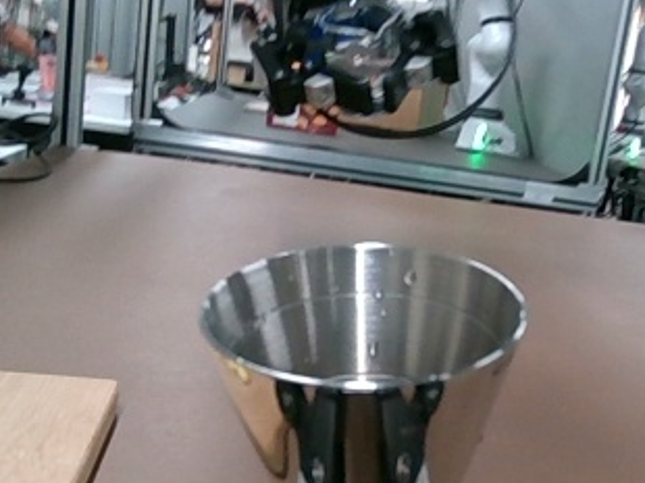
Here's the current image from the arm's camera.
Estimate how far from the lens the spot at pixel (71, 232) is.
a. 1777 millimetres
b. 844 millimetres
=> b. 844 millimetres
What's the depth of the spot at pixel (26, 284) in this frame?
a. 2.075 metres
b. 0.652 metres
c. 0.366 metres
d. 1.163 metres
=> b. 0.652 metres
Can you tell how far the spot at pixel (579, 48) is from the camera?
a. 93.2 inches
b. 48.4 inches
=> a. 93.2 inches
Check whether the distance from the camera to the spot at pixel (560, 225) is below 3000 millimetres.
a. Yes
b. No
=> a. Yes
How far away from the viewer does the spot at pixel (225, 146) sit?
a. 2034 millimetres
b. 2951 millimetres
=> a. 2034 millimetres
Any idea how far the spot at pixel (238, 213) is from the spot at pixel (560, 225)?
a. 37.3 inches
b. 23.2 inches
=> b. 23.2 inches
